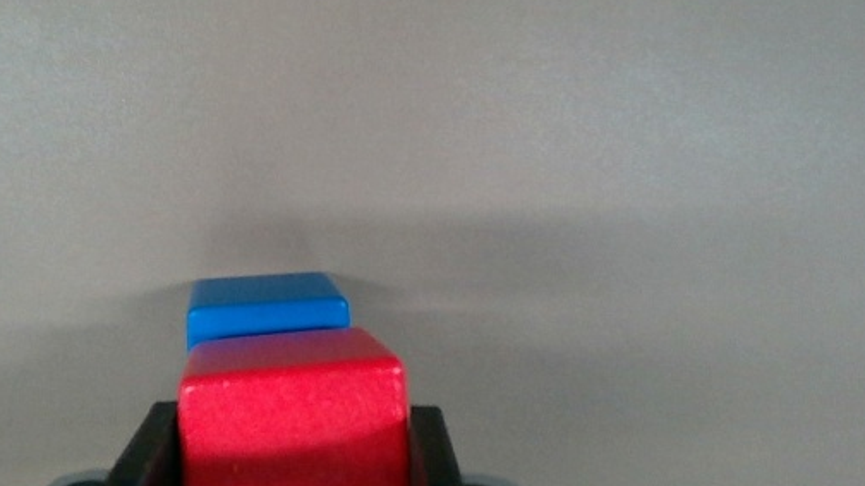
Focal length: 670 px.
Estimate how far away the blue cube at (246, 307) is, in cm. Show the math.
Physical size ≈ 4.7 cm
Endpoints: (187, 316), (344, 293)
Size in pixels = √((344 - 187)² + (316 - 293)²) = 159 px
Distance from the camera = focal length · physical size / size in pixels = 670 · 4.7 / 159 = 19.8 cm
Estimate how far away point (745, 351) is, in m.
0.283
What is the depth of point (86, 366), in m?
0.240
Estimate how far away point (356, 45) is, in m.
0.248
